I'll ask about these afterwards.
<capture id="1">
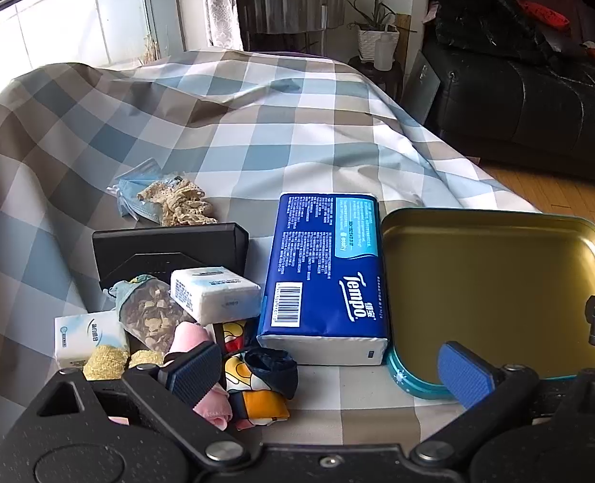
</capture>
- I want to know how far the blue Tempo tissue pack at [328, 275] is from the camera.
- That's 27.6cm.
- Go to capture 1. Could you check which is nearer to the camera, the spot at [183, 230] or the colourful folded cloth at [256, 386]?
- The colourful folded cloth at [256, 386] is closer.
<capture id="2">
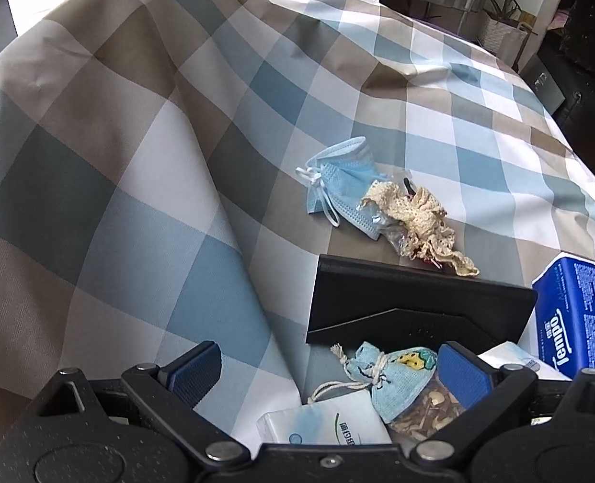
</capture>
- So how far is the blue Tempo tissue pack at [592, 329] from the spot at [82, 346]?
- About 33.0cm, straight-line.
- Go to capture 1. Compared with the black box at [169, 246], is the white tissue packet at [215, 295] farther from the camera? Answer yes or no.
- no
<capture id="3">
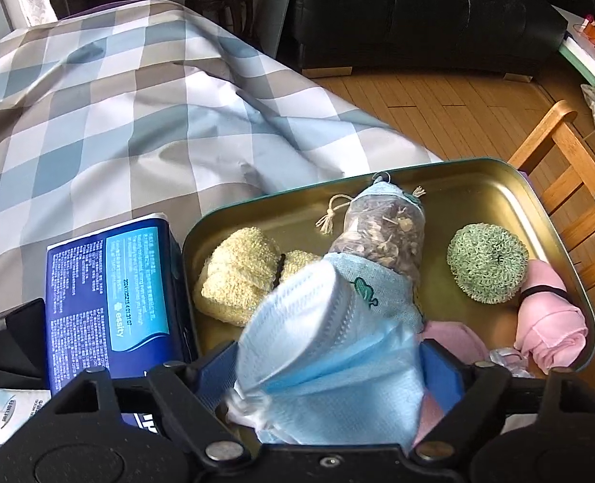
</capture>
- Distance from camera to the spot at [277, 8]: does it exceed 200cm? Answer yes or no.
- no
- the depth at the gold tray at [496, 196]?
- Around 29.5cm.
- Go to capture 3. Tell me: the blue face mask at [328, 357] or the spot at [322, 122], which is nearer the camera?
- That's the blue face mask at [328, 357].
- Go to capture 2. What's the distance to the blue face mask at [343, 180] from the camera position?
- Maybe 28.4cm.
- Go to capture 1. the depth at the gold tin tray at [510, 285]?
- Its depth is about 32.4cm.
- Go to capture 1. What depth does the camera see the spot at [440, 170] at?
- 48.5cm.
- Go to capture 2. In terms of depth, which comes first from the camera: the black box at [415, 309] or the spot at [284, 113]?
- The nearer one is the black box at [415, 309].
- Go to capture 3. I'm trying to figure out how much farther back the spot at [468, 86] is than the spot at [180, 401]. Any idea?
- The spot at [468, 86] is 93.8cm farther back.
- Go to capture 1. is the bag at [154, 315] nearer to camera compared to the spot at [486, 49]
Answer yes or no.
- yes
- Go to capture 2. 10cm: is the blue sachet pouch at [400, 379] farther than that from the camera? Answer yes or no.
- yes
